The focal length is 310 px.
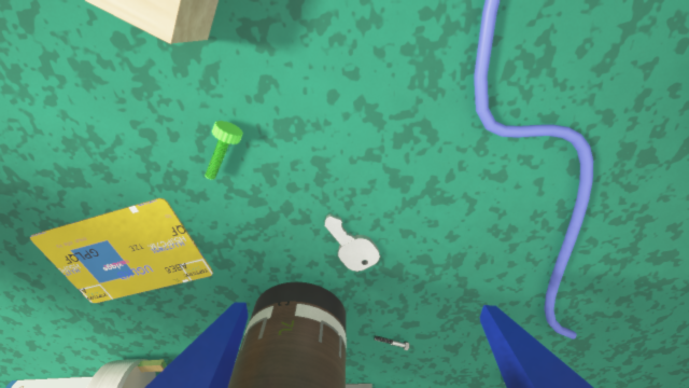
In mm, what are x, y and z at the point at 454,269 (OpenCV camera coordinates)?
(63, 44, 180)

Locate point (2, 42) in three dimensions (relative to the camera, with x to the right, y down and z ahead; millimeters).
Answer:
(-138, -61, 127)

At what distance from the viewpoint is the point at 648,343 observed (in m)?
0.207

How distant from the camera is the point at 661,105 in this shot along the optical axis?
0.441 ft

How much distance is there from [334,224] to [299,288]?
0.157 ft

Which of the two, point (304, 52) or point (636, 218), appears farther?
point (636, 218)

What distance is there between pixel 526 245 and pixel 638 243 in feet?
0.194

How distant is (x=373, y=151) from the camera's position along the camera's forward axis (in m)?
0.146

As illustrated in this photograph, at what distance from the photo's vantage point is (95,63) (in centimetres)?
13.0

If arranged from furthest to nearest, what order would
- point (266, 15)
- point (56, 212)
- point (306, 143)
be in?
point (56, 212) → point (306, 143) → point (266, 15)

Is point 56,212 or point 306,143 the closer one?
point 306,143

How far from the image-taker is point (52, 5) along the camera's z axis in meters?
0.120

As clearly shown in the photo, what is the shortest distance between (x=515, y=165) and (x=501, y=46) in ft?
0.178

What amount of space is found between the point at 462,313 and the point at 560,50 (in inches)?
5.92

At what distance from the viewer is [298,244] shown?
0.173 m

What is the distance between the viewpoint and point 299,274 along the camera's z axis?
18.3 cm

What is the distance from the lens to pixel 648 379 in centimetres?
22.6
